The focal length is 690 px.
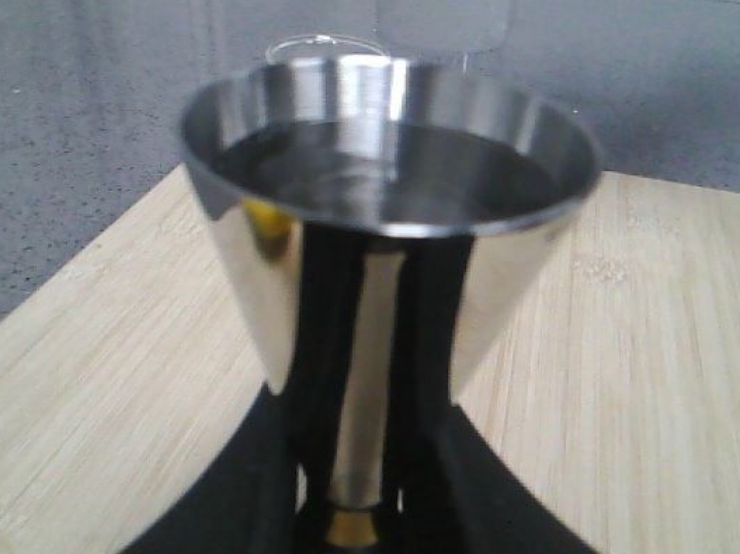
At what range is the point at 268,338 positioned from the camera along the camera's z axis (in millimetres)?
79

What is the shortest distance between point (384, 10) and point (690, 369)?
46.0 centimetres

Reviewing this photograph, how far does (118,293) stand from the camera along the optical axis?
0.243 m

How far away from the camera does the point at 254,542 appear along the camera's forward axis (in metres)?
0.069

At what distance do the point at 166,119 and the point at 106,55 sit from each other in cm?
11.7

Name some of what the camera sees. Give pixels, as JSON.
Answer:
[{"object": "slick jigger", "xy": [385, 225]}]

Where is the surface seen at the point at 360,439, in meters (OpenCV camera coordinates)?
(-0.001, 0.019, 0.083)

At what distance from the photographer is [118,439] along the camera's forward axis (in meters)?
0.195

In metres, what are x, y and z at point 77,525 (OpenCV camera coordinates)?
(-0.072, 0.061, 0.175)

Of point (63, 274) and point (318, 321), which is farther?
point (63, 274)

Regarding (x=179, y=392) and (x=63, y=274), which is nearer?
(x=179, y=392)

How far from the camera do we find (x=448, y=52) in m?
0.518

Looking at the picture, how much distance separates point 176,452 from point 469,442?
0.127 metres

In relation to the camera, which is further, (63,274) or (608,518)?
(63,274)

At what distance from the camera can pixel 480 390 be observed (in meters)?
0.217

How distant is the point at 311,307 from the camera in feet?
0.229

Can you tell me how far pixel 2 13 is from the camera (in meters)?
0.530

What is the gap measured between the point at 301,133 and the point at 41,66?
16.70 inches
